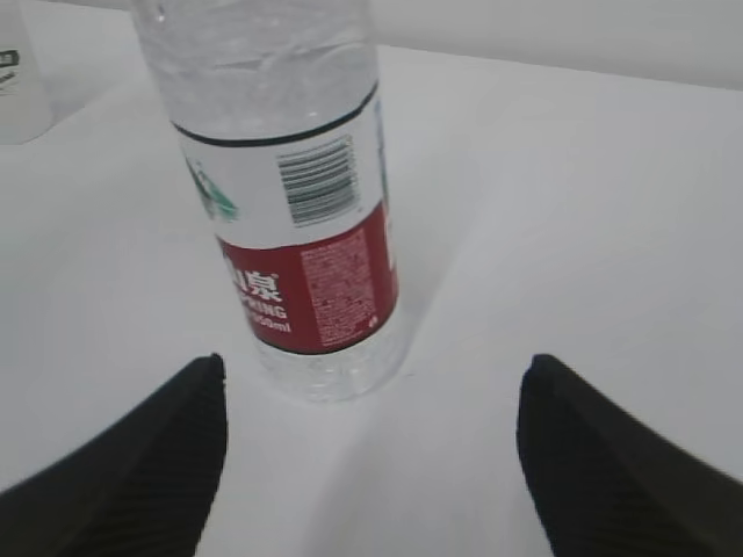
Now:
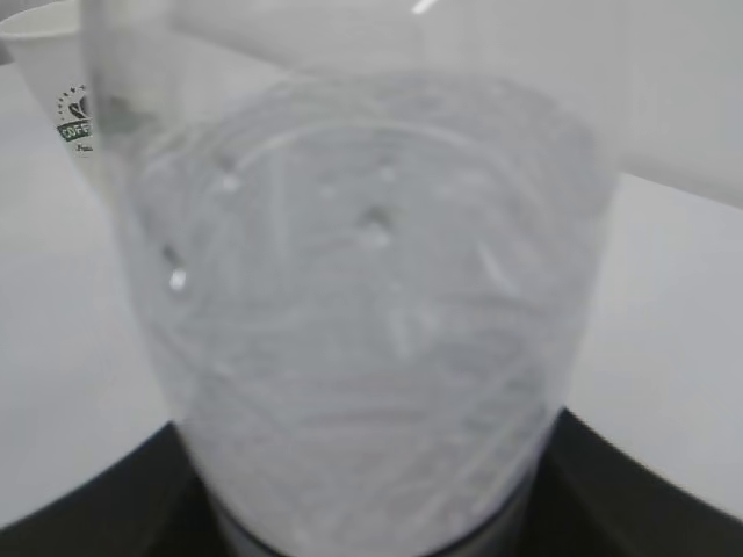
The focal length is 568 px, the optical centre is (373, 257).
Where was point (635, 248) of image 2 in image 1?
[437, 98]
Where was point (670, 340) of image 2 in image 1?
[464, 147]
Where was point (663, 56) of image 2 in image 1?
out of view
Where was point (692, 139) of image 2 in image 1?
[464, 16]
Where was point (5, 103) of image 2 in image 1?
out of view
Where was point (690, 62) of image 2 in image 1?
out of view
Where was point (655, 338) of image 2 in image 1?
[454, 148]
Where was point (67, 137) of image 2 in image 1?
out of view
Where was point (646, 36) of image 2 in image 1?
out of view
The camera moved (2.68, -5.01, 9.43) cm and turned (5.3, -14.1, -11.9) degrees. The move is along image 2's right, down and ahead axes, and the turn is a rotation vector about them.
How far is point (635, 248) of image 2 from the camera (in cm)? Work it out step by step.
Match in image 1: (437, 98)
Lens distortion: small
Without the rotation = (437, 98) rotated by (-5.3, 14.1, 11.9) degrees = (610, 177)
Disparity in y = 177 - 248 = -71 px
Pixels from centre = 177 - 257 = -80 px
Depth = (focal length * move down - pixels from centre * move ahead) / disparity = (568 * (-5.01) - (-80) * 9.43) / (-71) = (-2845.68 - (-754.4)) / (-71) = -2091.28 / (-71) = 29.5 cm
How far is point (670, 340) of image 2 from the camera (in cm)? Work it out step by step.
Match in image 1: (464, 147)
Lens distortion: small
Without the rotation = (464, 147) rotated by (-5.3, 14.1, 11.9) degrees = (631, 232)
Disparity in y = 232 - 340 = -108 px
Pixels from centre = 232 - 257 = -25 px
Depth = (focal length * move down - pixels from centre * move ahead) / disparity = (568 * (-5.01) - (-25) * 9.43) / (-108) = (-2845.68 - (-235.75)) / (-108) = -2609.93 / (-108) = 24.2 cm
